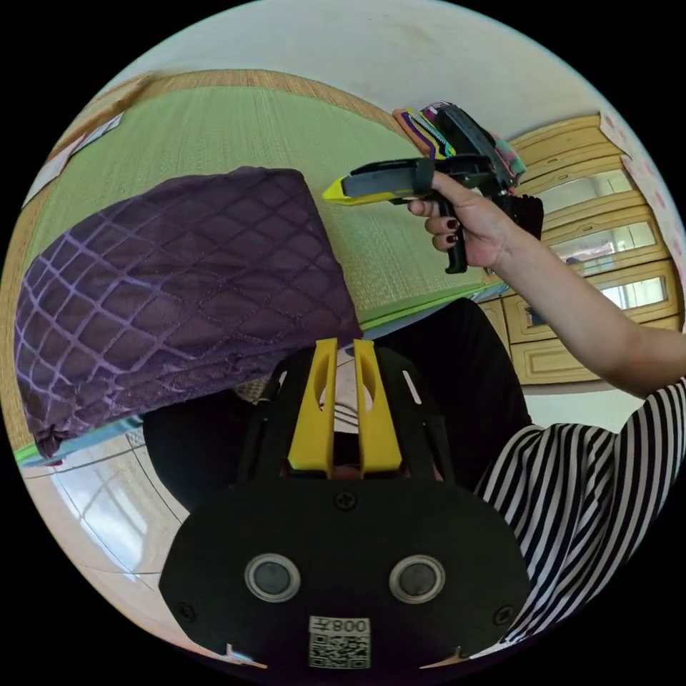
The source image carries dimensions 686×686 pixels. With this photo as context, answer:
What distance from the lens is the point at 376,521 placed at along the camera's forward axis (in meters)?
0.04

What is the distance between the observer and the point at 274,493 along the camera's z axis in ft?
0.16

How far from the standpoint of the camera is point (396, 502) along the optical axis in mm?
46

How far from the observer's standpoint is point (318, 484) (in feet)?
0.17

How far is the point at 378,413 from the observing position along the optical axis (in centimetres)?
8.0

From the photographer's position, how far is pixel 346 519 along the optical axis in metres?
0.04

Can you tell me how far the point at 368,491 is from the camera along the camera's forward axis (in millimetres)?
49
